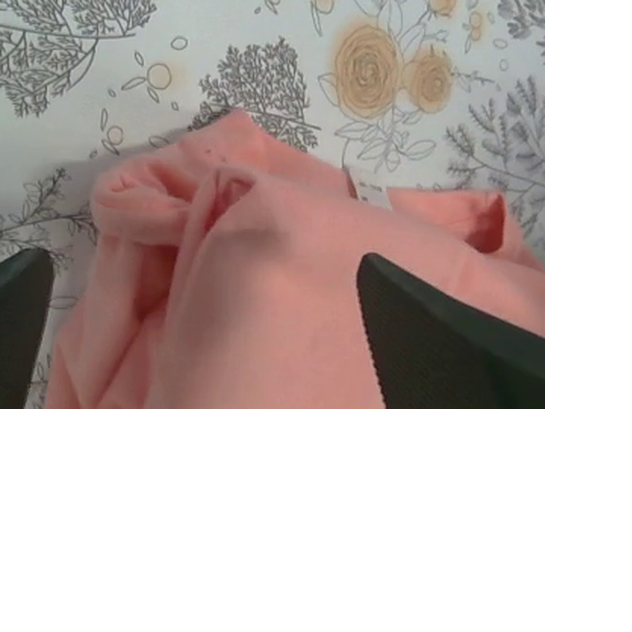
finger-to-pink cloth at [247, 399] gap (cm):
6
